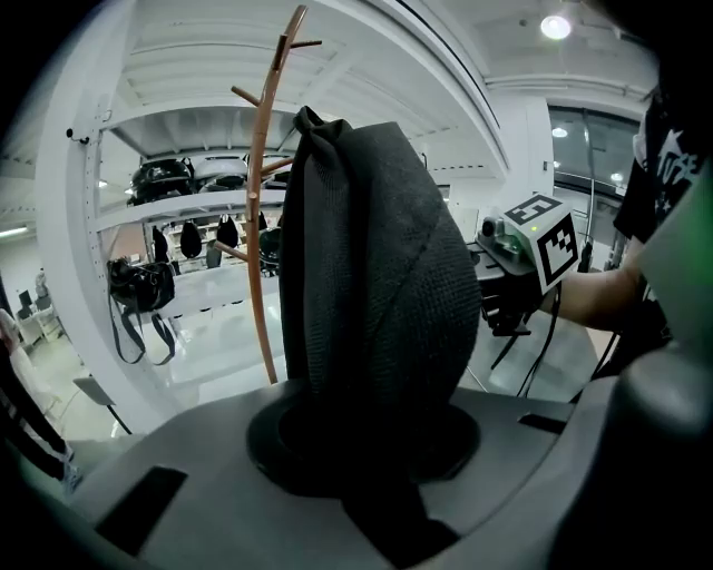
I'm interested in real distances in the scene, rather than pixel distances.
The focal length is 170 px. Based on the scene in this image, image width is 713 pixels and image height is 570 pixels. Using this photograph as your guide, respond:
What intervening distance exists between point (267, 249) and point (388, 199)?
0.955m

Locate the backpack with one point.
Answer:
[374,301]

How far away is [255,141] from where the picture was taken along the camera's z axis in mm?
282

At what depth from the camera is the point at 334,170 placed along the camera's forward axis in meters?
0.071

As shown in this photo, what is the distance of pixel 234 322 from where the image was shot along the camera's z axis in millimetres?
1106

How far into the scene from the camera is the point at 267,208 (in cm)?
110.7

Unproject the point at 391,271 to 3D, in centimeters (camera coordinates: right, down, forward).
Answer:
(1.3, -0.5, 6.2)

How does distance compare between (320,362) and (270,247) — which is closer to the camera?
(320,362)

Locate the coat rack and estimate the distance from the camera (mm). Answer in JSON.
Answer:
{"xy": [254, 246], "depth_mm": 386}

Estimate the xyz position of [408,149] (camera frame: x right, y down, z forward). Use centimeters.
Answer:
(2.4, -6.5, 6.6)

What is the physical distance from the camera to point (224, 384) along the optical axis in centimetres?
65.9

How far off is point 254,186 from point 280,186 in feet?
1.327

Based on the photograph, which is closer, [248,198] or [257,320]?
[248,198]

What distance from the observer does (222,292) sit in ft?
2.186

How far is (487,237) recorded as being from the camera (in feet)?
0.578

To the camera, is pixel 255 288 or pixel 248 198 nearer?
pixel 248 198

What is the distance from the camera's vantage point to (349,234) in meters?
0.071

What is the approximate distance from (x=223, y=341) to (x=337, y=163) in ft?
4.197

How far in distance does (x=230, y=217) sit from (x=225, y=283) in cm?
58.2
